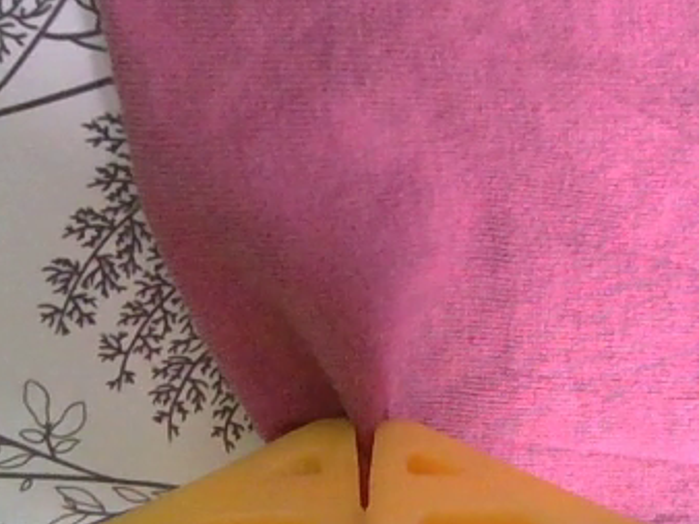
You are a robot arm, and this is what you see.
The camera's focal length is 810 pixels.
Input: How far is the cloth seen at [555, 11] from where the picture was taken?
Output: about 8.5 centimeters
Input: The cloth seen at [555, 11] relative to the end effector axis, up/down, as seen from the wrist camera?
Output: 5.0 centimeters up
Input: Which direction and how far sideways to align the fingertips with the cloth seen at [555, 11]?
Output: 2.0 centimeters to the right
